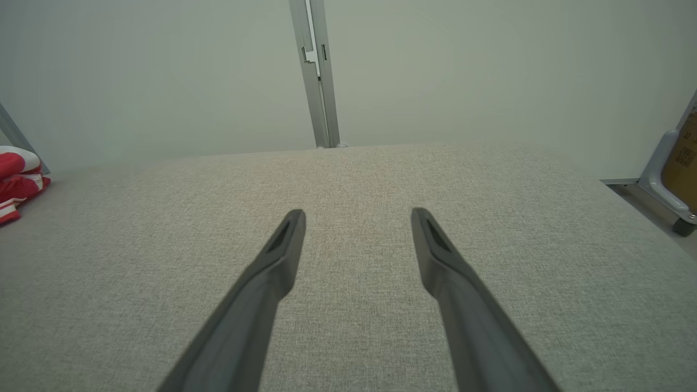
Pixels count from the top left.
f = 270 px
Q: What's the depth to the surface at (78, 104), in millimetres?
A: 693
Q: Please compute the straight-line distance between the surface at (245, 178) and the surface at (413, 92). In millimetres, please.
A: 447
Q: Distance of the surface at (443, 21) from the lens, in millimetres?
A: 540
